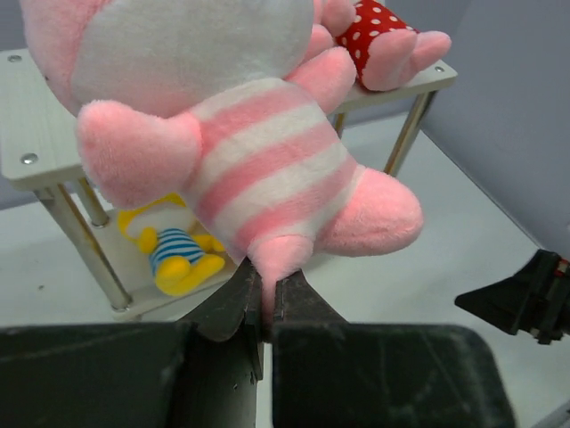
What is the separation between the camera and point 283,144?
0.126m

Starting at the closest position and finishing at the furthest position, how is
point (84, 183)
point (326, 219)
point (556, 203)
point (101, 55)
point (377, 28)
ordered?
point (101, 55)
point (326, 219)
point (377, 28)
point (84, 183)
point (556, 203)

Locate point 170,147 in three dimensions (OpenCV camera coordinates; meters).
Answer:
(-0.037, -0.022, 0.109)

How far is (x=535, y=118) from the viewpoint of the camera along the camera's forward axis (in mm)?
710

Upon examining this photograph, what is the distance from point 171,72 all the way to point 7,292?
62.9 cm

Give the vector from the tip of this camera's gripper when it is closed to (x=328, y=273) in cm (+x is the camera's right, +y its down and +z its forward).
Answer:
(8.1, 8.4, 49.6)

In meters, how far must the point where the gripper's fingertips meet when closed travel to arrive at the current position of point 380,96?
0.312

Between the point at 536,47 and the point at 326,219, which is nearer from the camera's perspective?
the point at 326,219

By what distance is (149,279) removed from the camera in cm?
52.9

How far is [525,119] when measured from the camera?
731 millimetres

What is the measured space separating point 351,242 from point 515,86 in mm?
794

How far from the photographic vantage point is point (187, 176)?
0.122 metres

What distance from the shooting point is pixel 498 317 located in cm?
40.1

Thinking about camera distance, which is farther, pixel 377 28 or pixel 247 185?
pixel 377 28

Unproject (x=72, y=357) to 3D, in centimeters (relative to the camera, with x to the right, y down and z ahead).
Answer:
(-2.0, 1.3, 3.2)

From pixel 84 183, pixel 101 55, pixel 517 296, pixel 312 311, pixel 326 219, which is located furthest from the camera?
pixel 84 183

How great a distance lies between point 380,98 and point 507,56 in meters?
0.525

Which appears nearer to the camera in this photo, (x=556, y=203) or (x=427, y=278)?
(x=427, y=278)

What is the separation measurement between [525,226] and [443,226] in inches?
7.99

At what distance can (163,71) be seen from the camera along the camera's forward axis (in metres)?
0.116

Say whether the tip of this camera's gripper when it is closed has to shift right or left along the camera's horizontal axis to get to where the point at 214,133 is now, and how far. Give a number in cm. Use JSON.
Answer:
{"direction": "left", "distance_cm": 2.0}

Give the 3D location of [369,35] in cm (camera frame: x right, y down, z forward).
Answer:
(8.2, -18.5, 34.8)

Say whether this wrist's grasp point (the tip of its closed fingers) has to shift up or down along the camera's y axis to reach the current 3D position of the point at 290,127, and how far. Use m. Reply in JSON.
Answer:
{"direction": "up", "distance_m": 0.050}

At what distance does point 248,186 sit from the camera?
121mm

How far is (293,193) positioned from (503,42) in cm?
83.5

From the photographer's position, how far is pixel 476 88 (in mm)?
809
